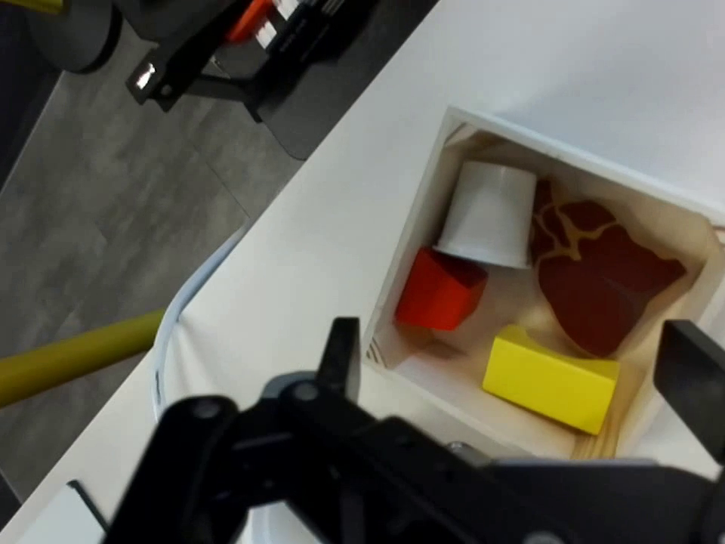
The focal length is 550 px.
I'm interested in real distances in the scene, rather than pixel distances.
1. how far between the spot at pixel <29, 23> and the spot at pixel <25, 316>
105.0cm
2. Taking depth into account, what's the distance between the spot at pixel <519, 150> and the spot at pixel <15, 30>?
219.6cm
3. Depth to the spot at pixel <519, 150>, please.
25.8cm
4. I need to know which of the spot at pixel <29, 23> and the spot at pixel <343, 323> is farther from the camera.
the spot at pixel <29, 23>
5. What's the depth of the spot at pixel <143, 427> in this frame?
47.4cm
